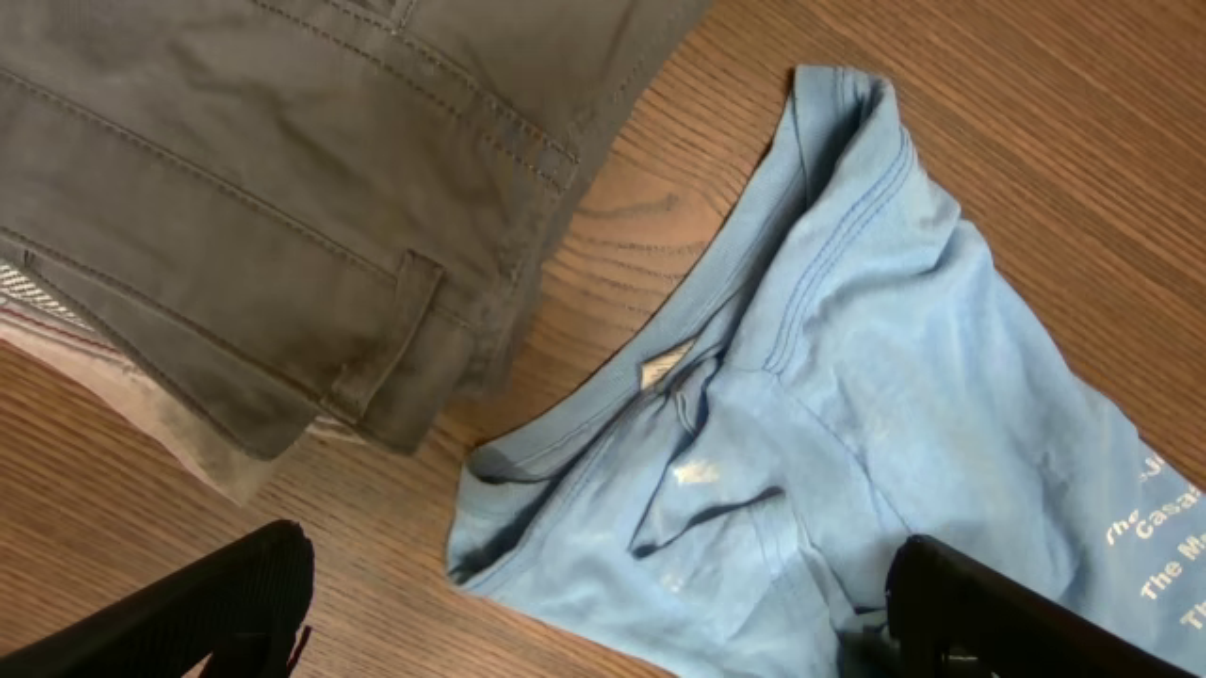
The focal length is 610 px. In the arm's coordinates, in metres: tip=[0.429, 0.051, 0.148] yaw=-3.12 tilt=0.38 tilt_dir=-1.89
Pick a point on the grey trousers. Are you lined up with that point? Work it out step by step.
Grey trousers: at (298, 168)
Going straight down, the gripper lands at: (553, 385)
Gap right in the image ~ -0.067 m
Gap up in the image ~ 0.070 m
Image right, in the arm's axes = (cos(yaw), sin(yaw)) = (cos(-3.12), sin(-3.12)) = (-1.000, -0.022)
Image up, in the arm's axes = (-sin(yaw), cos(yaw)) = (0.022, -1.000)
Move = gap right * image right + gap up * image up = -0.067 * (-1.000, -0.022) + 0.070 * (0.022, -1.000) = (0.069, -0.069) m
Goal = tip + move = (0.429, 0.051) + (0.069, -0.069) = (0.498, -0.018) m
Distance to move = sqrt(0.069**2 + (-0.069)**2) = 0.098 m
Lined up (within 0.02 m)? 0.098 >= 0.02, so no
